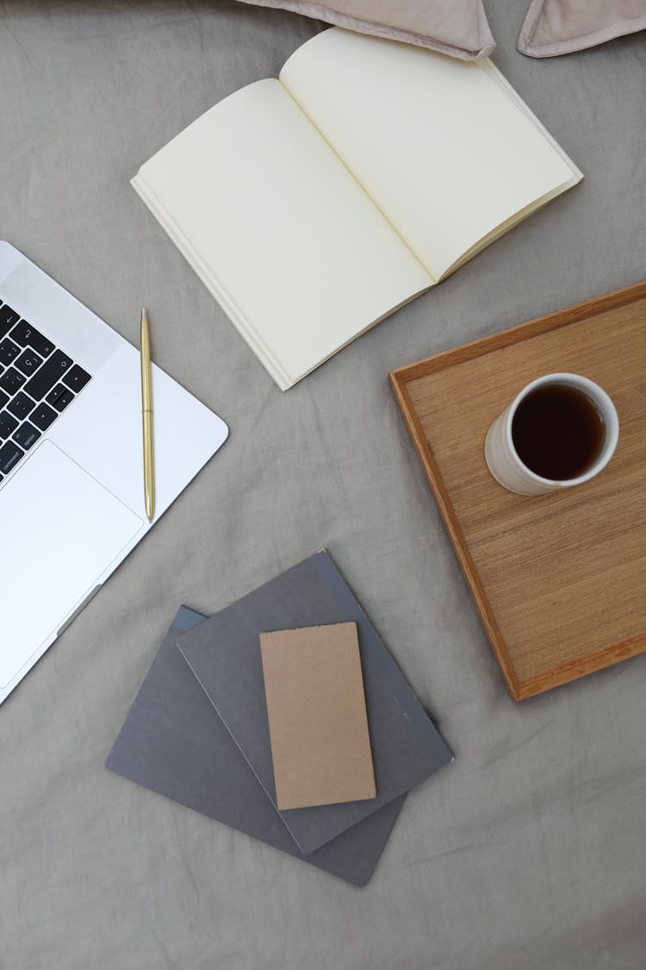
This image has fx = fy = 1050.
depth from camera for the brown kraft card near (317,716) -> Around 0.713 metres.
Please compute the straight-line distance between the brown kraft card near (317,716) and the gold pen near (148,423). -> Around 0.232 metres.
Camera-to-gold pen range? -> Around 0.731 metres.
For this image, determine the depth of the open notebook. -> Around 0.745 metres.
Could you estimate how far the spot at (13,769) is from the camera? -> Around 0.732 metres.
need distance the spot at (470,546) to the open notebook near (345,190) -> Around 0.266 metres.
